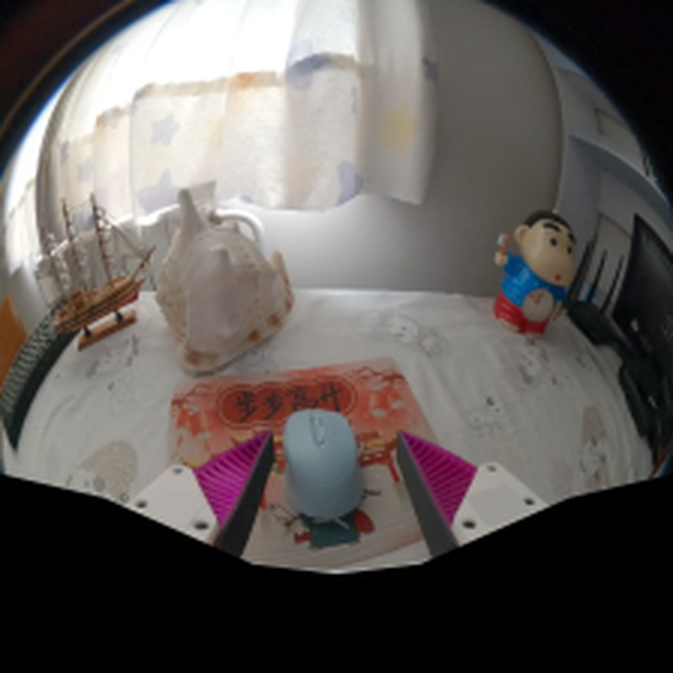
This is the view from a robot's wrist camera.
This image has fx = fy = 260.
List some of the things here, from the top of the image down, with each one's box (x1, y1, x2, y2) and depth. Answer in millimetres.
1. large white seashell: [156, 189, 294, 373]; 239 mm
2. cartoon boy figurine: [493, 210, 577, 336]; 317 mm
3. red mouse pad: [171, 358, 436, 568]; 233 mm

